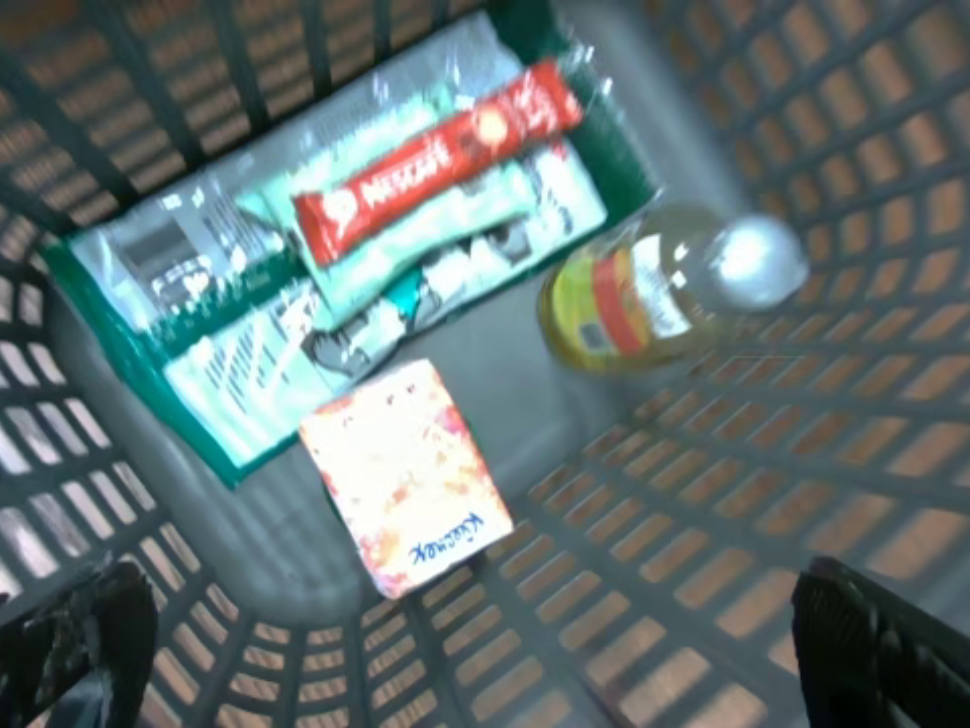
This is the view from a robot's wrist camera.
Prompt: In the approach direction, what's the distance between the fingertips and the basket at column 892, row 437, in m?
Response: 0.107 m.

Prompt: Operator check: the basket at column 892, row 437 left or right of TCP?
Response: Right.

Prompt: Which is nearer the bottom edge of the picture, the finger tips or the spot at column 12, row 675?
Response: The spot at column 12, row 675.

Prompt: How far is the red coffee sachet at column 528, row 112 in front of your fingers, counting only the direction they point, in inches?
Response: 10.5 in.

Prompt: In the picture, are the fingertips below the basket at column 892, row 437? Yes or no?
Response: Yes.

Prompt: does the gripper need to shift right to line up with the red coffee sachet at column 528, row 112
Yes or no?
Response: Yes.

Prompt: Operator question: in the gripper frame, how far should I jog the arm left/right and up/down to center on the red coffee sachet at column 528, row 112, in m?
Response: Right by 0.025 m; up by 0.043 m.

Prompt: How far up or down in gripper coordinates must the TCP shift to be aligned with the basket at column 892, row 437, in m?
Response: Down by 0.041 m.

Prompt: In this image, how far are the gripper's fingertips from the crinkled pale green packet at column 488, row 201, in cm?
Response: 25.2 cm.

